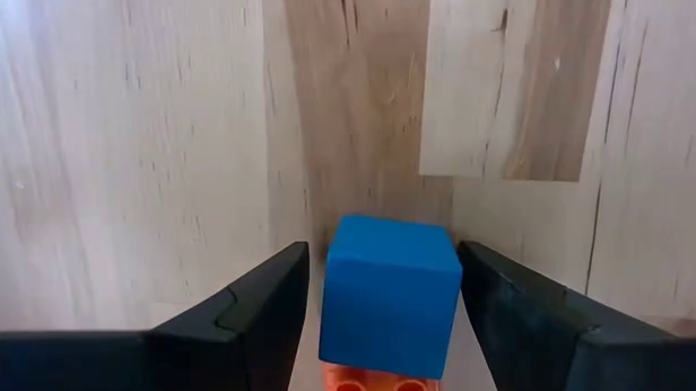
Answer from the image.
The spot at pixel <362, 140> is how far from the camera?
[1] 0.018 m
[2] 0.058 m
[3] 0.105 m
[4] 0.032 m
3
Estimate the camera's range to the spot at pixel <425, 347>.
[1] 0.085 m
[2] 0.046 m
1
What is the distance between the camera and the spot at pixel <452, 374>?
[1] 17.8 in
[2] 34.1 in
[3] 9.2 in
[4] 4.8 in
4
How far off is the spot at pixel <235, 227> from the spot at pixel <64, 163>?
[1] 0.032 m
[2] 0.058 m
2
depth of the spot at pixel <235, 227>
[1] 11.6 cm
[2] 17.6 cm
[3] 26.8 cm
1
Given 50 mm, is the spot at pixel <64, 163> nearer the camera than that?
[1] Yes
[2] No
2
